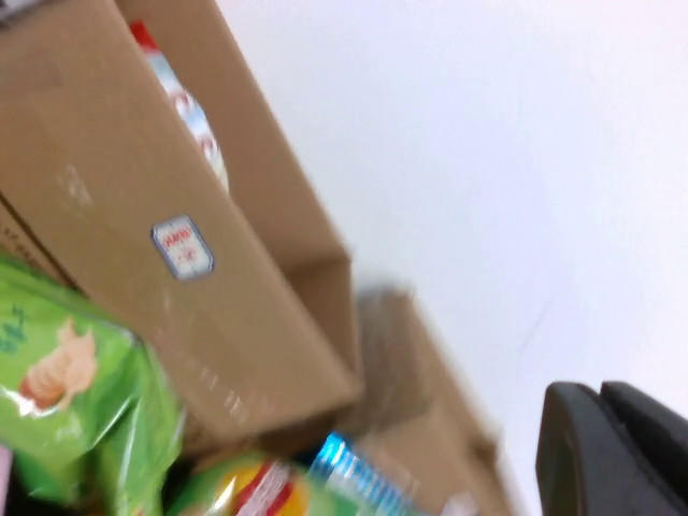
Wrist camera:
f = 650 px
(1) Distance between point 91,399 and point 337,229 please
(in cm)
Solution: 32.2 centimeters.
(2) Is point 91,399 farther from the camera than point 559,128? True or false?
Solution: False.
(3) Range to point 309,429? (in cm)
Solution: 51.3 centimeters.
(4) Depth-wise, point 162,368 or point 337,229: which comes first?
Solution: Point 162,368.
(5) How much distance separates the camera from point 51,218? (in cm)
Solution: 35.1 centimeters.
